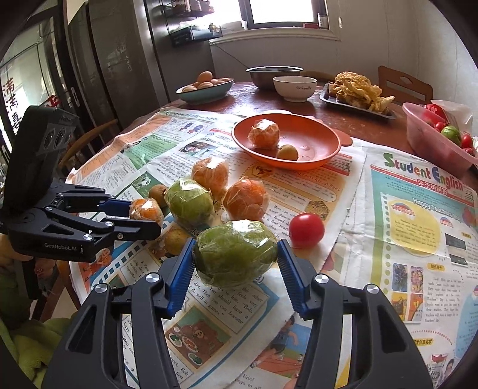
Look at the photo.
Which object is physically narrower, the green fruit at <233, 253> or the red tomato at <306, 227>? The red tomato.
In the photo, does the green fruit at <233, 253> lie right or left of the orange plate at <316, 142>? Left.
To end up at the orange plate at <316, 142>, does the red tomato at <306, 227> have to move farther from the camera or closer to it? Farther.
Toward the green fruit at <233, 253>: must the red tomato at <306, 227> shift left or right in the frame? Left.
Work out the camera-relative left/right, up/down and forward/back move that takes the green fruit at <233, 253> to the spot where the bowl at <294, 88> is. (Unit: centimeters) Right by 13.7 centimetres / up by 28.4 centimetres / forward by 26.3 centimetres.
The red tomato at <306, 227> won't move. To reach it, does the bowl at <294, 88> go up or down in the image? Down.
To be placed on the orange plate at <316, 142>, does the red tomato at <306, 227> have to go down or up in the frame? Up.
